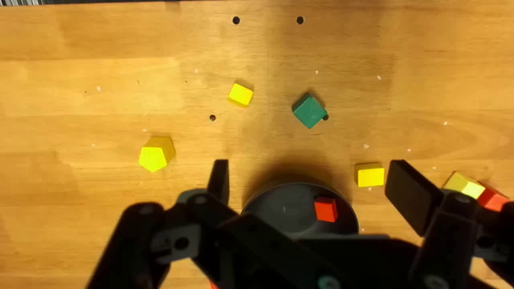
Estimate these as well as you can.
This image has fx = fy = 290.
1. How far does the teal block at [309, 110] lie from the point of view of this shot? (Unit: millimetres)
385 millimetres
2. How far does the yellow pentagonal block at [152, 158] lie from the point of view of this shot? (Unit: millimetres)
402 millimetres
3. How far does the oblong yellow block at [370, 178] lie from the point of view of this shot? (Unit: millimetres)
425 millimetres
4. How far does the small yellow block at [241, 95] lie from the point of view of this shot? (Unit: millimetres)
386 millimetres
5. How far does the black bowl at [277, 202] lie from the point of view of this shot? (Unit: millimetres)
465 millimetres
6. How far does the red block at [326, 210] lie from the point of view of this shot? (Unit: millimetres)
442 millimetres
